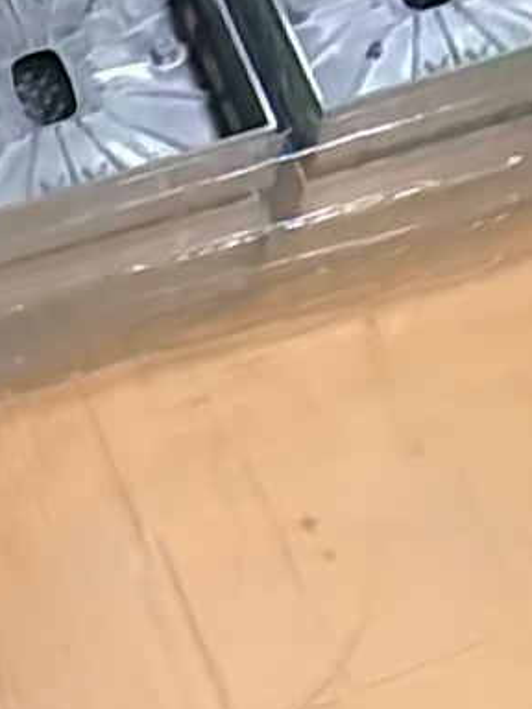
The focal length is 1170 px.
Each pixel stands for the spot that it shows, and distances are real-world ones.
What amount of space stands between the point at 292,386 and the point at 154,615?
111mm

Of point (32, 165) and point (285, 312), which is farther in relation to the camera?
point (285, 312)

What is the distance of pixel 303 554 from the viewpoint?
45.8 centimetres

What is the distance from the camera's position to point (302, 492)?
468 mm

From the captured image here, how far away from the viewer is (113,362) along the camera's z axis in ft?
1.594

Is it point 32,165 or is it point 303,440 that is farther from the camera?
point 303,440

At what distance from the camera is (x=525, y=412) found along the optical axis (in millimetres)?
490

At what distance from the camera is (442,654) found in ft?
1.456

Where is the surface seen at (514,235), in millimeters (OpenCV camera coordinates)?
(105, -50, 526)

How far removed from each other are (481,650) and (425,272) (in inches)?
6.40

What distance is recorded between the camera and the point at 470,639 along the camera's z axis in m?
0.447

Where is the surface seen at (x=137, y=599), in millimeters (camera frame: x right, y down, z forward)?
(-50, 95, 448)

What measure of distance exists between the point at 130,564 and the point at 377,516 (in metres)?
0.099

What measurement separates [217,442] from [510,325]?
0.134m

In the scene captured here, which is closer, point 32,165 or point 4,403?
point 32,165

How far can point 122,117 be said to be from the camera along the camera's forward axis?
0.443 meters

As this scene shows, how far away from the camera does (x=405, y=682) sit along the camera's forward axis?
1.439 ft

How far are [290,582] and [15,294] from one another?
15.3 centimetres

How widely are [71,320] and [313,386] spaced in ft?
0.339

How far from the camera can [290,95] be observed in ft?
1.360

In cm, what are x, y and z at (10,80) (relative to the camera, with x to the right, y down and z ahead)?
(-9.7, -10.4, 44.7)
